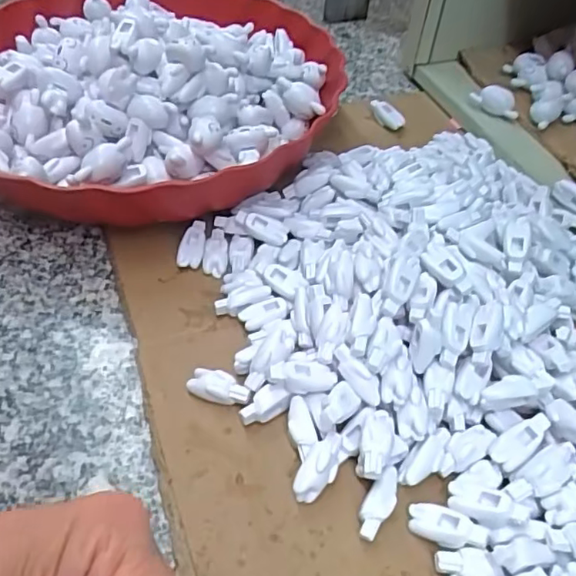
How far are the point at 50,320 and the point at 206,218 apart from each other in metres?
0.095

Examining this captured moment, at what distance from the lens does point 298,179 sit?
1.108 feet

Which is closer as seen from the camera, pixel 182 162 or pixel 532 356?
pixel 532 356

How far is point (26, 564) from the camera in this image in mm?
156

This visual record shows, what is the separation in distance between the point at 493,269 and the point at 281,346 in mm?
113

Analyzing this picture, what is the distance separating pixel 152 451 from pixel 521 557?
146 mm

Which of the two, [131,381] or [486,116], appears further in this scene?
[486,116]

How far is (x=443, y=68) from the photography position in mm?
460

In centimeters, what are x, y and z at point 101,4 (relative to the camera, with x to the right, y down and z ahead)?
(-12.8, -19.5, 40.7)

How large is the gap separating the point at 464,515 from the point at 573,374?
0.082 metres

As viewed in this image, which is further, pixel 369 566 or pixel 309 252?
pixel 309 252

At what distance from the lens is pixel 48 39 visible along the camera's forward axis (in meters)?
0.357

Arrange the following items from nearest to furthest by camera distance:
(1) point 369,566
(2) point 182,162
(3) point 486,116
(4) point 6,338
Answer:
(1) point 369,566
(4) point 6,338
(2) point 182,162
(3) point 486,116

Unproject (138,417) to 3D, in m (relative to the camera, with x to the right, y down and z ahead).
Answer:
(-0.065, 0.056, 0.257)

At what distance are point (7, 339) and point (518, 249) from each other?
249mm

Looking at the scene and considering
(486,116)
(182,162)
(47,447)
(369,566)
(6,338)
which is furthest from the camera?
(486,116)

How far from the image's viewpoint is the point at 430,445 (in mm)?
239

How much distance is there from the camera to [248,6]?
44.0cm

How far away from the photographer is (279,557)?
0.721 ft

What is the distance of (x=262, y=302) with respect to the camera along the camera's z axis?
0.289m

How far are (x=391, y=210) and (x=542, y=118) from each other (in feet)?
0.511

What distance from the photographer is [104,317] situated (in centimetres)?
29.3

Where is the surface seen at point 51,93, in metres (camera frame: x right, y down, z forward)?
(-0.126, -0.104, 0.316)
